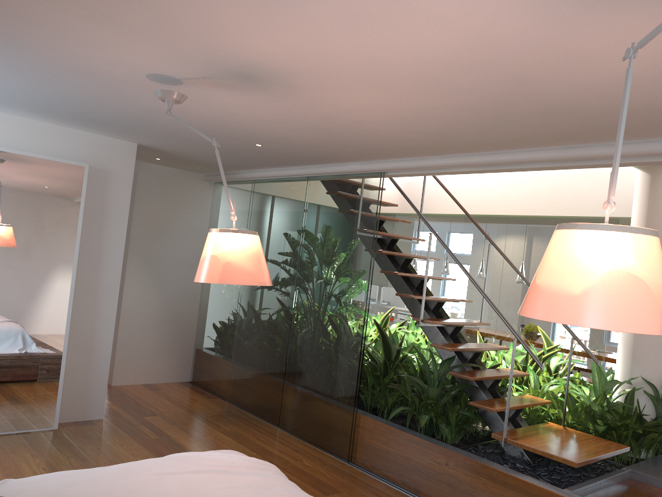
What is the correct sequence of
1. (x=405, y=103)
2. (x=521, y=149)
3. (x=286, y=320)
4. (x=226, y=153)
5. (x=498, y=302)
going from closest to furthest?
1. (x=405, y=103)
2. (x=521, y=149)
3. (x=226, y=153)
4. (x=286, y=320)
5. (x=498, y=302)

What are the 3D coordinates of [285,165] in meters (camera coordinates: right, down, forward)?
(-0.41, -0.74, 5.17)

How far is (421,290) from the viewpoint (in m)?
4.95

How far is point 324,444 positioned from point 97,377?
6.46ft

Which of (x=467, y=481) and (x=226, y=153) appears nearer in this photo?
(x=467, y=481)

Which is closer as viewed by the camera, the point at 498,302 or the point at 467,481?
the point at 467,481

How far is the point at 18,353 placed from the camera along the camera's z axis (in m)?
4.26

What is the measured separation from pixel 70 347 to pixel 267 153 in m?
2.23

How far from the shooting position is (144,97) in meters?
3.27

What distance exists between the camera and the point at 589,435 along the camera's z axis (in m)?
4.05

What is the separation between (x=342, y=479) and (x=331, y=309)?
1325 millimetres

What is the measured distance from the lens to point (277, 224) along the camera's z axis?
5483 mm

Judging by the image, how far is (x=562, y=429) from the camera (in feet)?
13.6

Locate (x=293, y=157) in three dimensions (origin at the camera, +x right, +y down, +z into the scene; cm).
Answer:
(-30, -74, 468)

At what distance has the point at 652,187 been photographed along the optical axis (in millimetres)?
4400

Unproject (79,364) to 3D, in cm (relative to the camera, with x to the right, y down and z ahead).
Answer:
(-205, 95, 469)

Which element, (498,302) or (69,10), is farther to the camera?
(498,302)

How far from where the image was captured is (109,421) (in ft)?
15.7

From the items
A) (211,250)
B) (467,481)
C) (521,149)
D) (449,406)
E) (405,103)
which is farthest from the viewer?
(449,406)

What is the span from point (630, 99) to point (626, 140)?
0.70m

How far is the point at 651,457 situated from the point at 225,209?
456 cm

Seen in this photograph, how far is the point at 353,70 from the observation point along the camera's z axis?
94.6 inches

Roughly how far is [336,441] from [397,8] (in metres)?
3.60
